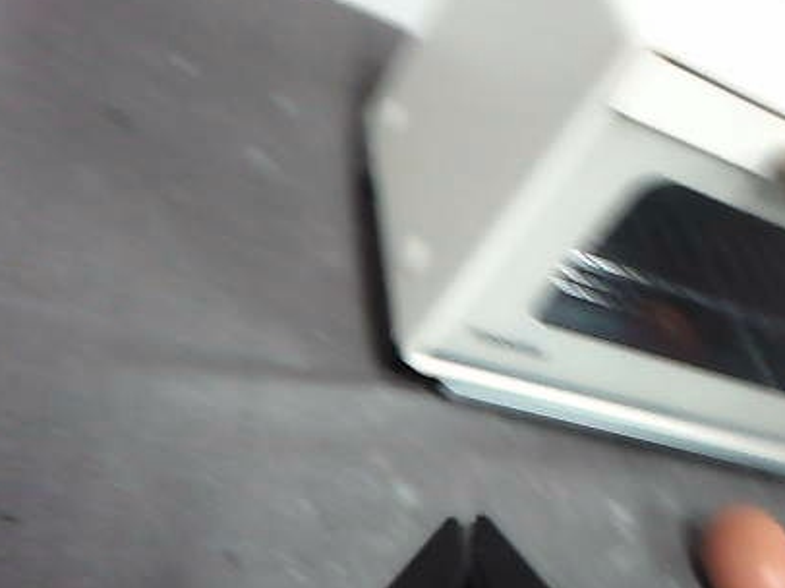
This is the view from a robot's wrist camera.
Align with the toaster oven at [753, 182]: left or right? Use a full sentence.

Relative to the end effector, the toaster oven at [753, 182] falls on the right.

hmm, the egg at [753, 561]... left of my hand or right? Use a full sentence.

Horizontally, the egg at [753, 561] is offset from the gripper to the right.

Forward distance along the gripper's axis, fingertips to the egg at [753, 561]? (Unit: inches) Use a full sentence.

Depth-wise, along the approach, the egg at [753, 561] lies in front of the fingers by 10.0 in.

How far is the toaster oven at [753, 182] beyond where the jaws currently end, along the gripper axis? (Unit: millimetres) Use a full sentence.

The forward offset of the toaster oven at [753, 182] from the gripper's fingertips along the approach axis is 244 mm.

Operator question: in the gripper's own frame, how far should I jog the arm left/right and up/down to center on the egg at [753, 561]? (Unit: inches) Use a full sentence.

Aligning the claw with the egg at [753, 561] in the end effector's frame takes 5.4 in right and 7.2 in down.

